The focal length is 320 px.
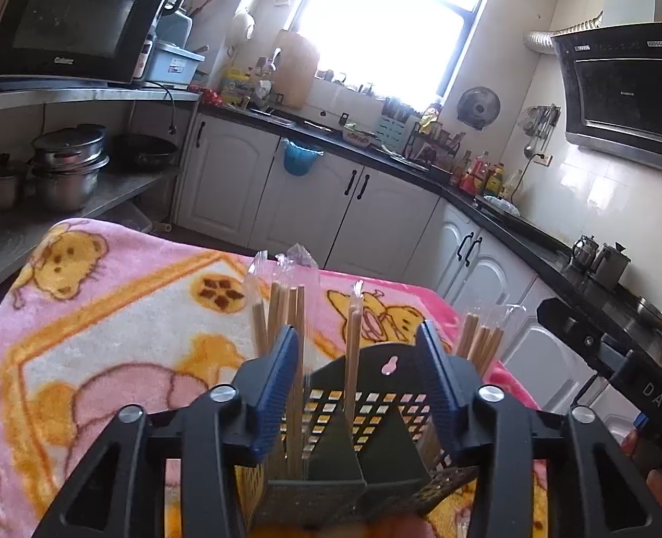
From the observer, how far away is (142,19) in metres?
0.451

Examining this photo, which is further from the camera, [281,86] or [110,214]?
[281,86]

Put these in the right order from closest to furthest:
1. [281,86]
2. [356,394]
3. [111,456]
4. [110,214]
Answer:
1. [111,456]
2. [356,394]
3. [110,214]
4. [281,86]

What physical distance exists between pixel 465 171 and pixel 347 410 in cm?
187.2

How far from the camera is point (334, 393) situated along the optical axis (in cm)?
22.0

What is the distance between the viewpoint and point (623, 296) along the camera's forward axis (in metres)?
0.832

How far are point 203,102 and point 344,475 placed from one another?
149.9cm

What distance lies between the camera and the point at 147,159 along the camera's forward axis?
1.082m

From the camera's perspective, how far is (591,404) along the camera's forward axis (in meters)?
0.478

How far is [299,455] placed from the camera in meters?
0.185

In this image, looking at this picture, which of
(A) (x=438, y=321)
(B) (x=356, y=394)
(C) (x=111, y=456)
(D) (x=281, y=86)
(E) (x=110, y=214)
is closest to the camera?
(C) (x=111, y=456)

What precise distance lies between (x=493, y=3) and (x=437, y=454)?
2.549m

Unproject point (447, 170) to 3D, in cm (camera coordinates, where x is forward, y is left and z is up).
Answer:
(183.3, -71.7, 60.6)

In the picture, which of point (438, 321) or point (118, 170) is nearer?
point (438, 321)

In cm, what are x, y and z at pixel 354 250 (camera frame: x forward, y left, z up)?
(161.8, -11.8, 9.2)

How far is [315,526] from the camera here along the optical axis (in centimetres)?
20.5

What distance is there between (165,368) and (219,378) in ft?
0.197

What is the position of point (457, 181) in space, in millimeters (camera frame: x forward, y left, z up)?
(1770, -753, 520)

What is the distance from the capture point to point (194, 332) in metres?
0.363

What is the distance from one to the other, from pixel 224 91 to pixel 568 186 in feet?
6.489

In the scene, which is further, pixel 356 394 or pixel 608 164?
pixel 608 164

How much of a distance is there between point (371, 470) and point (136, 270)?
401mm

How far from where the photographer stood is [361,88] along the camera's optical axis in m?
1.775
